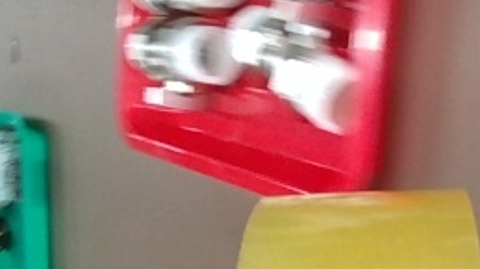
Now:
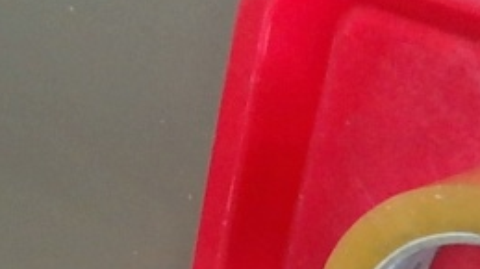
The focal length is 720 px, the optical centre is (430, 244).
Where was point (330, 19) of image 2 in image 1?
out of view
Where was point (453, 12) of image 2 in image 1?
out of view
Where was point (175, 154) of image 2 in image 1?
out of view
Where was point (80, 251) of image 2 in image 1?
out of view
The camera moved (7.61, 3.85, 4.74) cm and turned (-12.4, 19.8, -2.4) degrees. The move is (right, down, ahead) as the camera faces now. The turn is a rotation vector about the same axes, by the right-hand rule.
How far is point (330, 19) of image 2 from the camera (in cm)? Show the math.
Match in image 1: out of view, so can't triangulate
Estimated depth ≈ 25.5 cm
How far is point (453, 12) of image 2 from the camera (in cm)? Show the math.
Match in image 1: out of view, so can't triangulate
Estimated depth ≈ 22.0 cm
